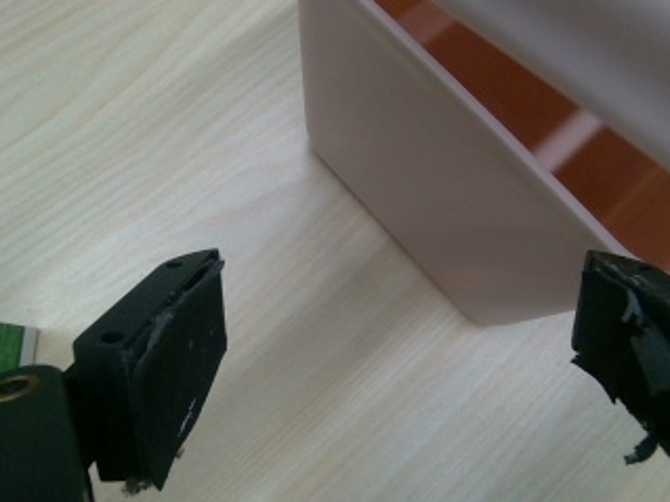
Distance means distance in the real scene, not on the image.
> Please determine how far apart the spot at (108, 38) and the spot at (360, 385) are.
23.1 cm
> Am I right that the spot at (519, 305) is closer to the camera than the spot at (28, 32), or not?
yep
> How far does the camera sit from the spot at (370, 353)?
21.7 cm
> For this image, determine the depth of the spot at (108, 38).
25.8 cm
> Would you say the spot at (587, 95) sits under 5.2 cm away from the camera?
nope
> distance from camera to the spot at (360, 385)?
21.3 cm
